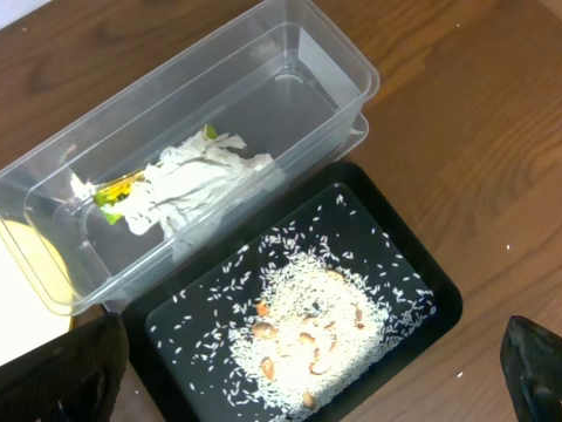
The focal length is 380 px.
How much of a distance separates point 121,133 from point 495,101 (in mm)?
400

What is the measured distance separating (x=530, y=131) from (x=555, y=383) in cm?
42.2

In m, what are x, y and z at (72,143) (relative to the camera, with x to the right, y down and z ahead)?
(-0.176, -0.057, 0.334)

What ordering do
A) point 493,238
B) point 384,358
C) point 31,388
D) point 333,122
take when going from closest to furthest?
point 31,388
point 333,122
point 384,358
point 493,238

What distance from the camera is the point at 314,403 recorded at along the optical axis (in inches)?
13.80

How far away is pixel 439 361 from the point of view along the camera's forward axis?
35.4 cm

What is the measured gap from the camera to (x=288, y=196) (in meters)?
0.391

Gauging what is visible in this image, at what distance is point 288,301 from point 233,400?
0.103 meters

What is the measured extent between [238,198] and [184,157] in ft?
0.279

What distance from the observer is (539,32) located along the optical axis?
434 millimetres

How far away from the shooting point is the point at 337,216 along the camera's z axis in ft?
1.286

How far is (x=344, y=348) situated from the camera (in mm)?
359

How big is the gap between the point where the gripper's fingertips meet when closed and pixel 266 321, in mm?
286

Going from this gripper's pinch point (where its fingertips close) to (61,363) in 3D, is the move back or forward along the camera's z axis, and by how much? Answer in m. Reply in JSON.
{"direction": "back", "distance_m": 0.018}

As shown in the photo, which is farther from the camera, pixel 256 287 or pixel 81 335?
pixel 256 287

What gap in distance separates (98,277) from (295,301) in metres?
0.195

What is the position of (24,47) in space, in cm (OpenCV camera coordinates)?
(-30.2, -19.3, 46.8)

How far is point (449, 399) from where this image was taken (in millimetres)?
346

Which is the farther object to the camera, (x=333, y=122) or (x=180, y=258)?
(x=180, y=258)

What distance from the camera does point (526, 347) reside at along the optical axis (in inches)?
3.16

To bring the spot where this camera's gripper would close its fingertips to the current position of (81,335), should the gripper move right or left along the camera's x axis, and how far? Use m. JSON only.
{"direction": "left", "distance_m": 0.049}

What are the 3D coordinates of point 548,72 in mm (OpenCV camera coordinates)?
(315, -164, 421)

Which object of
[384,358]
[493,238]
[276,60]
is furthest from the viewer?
[276,60]

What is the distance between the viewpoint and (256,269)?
15.15 inches

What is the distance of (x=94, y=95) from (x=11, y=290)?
222mm

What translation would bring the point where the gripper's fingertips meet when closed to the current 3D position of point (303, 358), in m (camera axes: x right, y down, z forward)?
(0.015, 0.105, 0.265)

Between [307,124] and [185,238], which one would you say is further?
[307,124]
